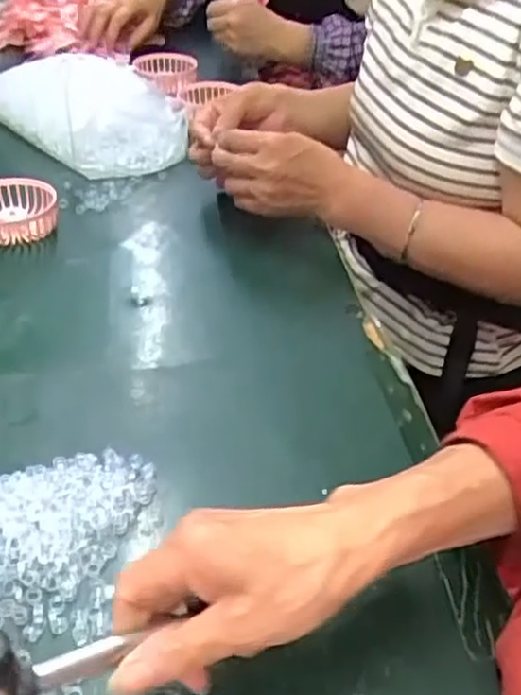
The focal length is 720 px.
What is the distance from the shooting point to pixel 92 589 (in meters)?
0.40

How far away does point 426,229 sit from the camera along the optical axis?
65.1 cm

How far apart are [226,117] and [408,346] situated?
302 millimetres

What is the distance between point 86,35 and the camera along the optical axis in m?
1.10

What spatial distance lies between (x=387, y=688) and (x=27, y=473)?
0.822 feet

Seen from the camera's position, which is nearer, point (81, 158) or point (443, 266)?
point (443, 266)

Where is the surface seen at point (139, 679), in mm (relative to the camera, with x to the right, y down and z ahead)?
(-53, 144, 305)

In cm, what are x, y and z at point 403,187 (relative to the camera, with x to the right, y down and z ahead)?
(13.2, -14.8, 67.4)

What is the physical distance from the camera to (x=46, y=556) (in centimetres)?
41.0

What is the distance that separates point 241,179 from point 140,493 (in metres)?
0.33

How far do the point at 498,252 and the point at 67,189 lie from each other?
44.5 centimetres

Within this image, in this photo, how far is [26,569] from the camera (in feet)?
1.33

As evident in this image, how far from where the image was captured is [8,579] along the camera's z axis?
1.310 ft

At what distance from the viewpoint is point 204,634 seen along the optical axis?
0.999 ft

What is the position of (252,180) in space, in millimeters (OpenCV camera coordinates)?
(-7, -153, 662)

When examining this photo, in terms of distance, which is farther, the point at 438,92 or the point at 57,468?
the point at 438,92

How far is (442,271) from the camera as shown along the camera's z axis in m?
0.65

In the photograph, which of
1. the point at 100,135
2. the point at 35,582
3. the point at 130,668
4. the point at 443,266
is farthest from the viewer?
the point at 100,135

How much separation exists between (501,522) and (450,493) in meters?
0.05

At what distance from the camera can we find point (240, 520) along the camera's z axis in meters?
0.32

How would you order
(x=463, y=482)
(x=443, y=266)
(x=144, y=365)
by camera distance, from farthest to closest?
1. (x=443, y=266)
2. (x=144, y=365)
3. (x=463, y=482)

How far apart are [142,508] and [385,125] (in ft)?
1.43

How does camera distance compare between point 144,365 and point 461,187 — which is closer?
point 144,365
